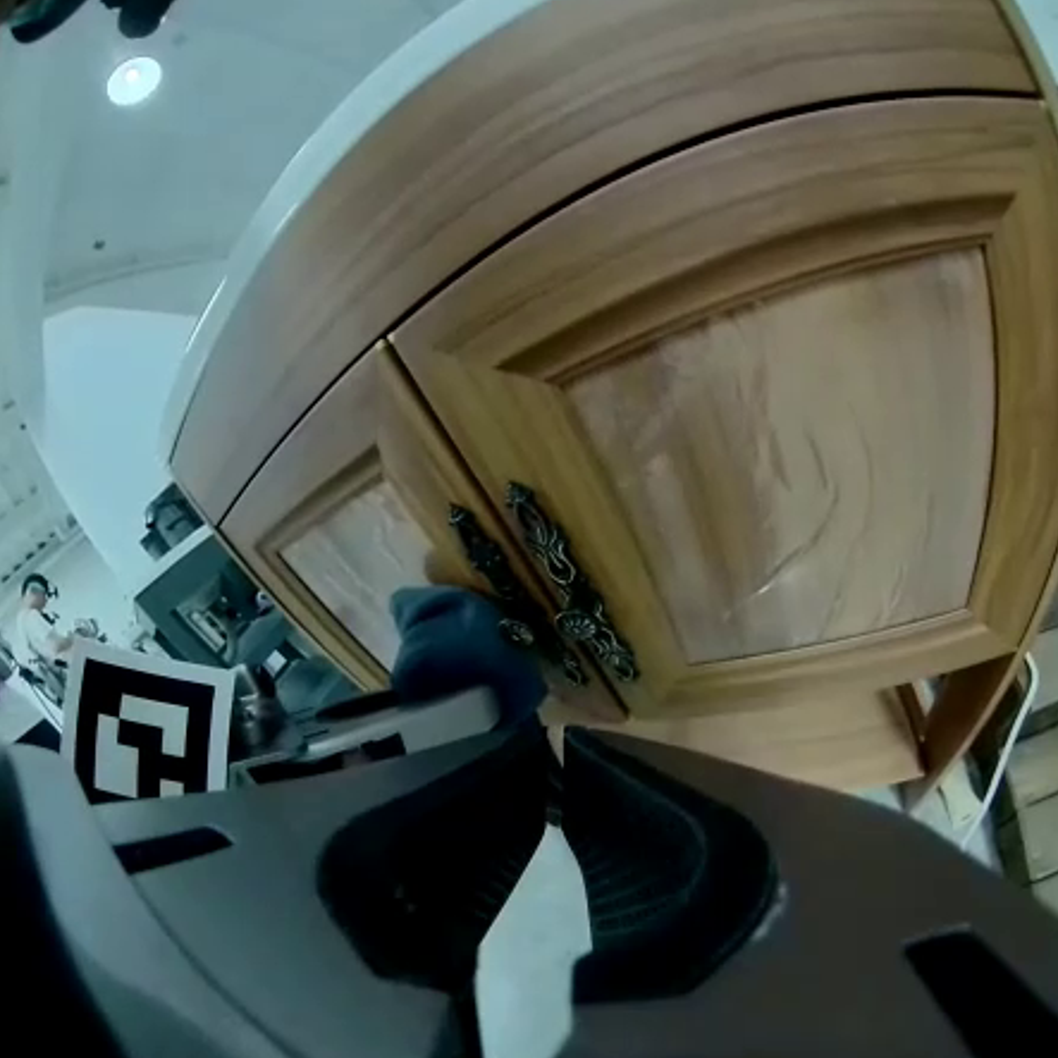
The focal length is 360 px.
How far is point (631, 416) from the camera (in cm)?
13.2
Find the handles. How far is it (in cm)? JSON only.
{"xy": [557, 576], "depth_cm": 17.6}
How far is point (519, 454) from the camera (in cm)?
14.5
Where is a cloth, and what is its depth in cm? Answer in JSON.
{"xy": [462, 636], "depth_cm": 18.5}
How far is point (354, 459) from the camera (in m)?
0.17
